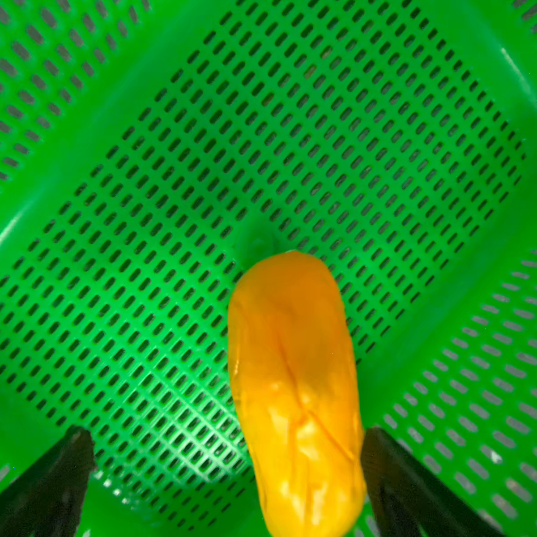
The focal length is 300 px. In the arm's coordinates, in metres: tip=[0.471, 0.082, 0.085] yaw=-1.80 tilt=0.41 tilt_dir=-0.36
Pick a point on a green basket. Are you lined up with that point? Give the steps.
Green basket: at (70, 159)
Going straight down, the gripper lands at: (231, 404)
Offset right in the picture ≈ -0.077 m
Offset up in the picture ≈ 0.096 m
Picture right, in the arm's axes = (cos(yaw), sin(yaw)) = (cos(-1.80), sin(-1.80)) = (-0.227, -0.974)
Picture up, in the arm's axes = (-sin(yaw), cos(yaw)) = (0.974, -0.227)
Move = offset right × picture right + offset up × picture up = -0.077 × (-0.227, -0.974) + 0.096 × (0.974, -0.227) = (0.111, 0.053) m
Goal = tip + move = (0.471, 0.082) + (0.111, 0.053) = (0.582, 0.135) m
Distance to move = √(0.111² + 0.053²) = 0.123 m
Lined up (within 0.02 m)? 0.123 ≥ 0.02, so no
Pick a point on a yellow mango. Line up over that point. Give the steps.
Yellow mango: at (291, 364)
Going straight down, the gripper lands at: (231, 404)
Offset right in the picture ≈ 0.022 m
Offset up in the picture ≈ 0.017 m
Picture right, in the arm's axes = (cos(yaw), sin(yaw)) = (cos(-1.80), sin(-1.80)) = (-0.227, -0.974)
Picture up, in the arm's axes = (-sin(yaw), cos(yaw)) = (0.974, -0.227)
Move = offset right × picture right + offset up × picture up = 0.022 × (-0.227, -0.974) + 0.017 × (0.974, -0.227) = (0.012, -0.025) m
Goal = tip + move = (0.471, 0.082) + (0.012, -0.025) = (0.483, 0.057) m
Distance to move = √(0.012² + (-0.025)²) = 0.028 m
Already lined up (within 0.02 m)? 0.028 ≥ 0.02, so no
